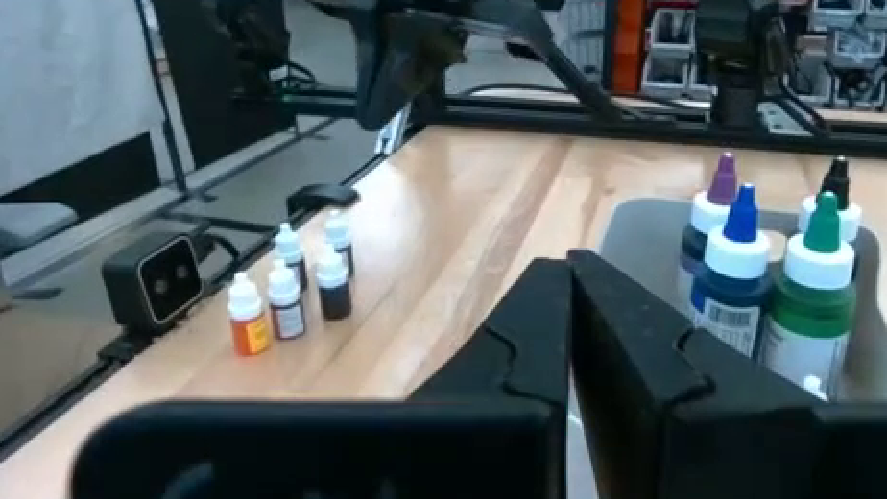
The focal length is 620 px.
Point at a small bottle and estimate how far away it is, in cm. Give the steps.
Pixel: (248, 325)
Edges: (242, 272), (253, 354)
Span in pixels = sqrt((253 - 242)**2 + (354 - 272)**2) = 83 px
Actual span ~ 4.8 cm
Distance = focal length * actual span / span in pixels = 620 * 4.8 / 83 = 35.9 cm
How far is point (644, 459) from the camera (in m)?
0.065
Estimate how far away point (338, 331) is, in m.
0.382
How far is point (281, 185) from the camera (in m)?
2.693
